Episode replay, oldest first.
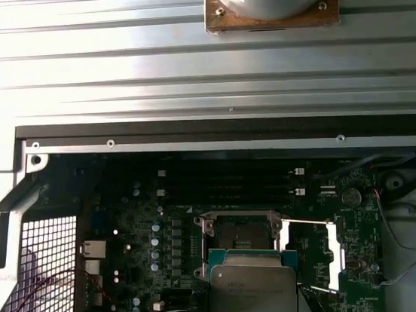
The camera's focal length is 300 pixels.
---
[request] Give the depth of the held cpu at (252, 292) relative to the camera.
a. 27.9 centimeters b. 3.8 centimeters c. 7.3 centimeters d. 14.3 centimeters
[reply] d. 14.3 centimeters
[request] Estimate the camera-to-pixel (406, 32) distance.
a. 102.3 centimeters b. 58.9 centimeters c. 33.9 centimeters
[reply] c. 33.9 centimeters
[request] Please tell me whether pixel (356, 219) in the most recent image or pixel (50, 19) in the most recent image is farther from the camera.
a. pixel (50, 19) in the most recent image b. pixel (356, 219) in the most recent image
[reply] a. pixel (50, 19) in the most recent image
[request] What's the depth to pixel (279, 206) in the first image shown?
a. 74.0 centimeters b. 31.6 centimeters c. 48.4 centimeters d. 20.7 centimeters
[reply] b. 31.6 centimeters
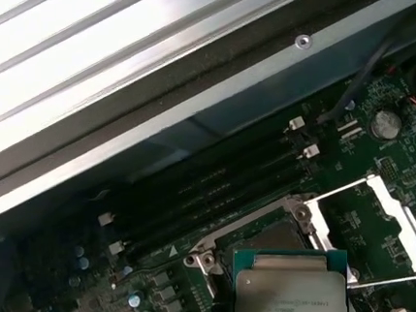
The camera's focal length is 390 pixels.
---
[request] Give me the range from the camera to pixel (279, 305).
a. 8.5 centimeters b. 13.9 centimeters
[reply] b. 13.9 centimeters
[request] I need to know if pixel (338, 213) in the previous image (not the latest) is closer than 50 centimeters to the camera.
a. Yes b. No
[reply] a. Yes
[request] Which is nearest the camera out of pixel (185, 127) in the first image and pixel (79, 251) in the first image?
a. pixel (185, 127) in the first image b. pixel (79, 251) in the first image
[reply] a. pixel (185, 127) in the first image
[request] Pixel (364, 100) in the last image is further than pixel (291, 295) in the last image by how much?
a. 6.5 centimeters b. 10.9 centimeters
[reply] b. 10.9 centimeters
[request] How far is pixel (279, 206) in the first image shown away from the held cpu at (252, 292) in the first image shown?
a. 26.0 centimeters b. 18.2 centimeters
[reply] b. 18.2 centimeters
